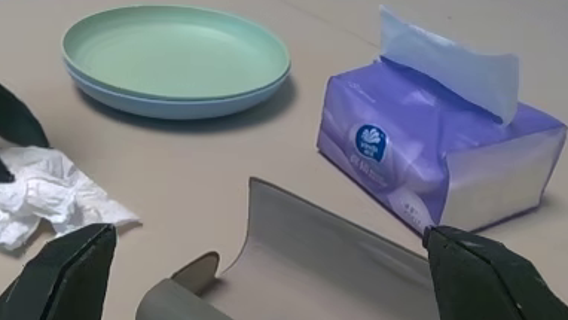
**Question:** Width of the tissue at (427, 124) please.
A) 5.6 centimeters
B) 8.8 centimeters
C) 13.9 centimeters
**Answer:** C)

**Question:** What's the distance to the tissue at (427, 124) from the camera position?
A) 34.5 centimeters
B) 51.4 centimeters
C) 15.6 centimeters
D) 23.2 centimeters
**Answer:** A)

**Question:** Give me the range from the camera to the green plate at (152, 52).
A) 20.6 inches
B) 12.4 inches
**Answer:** A)

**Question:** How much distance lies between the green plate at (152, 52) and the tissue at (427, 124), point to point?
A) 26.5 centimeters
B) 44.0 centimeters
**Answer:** A)

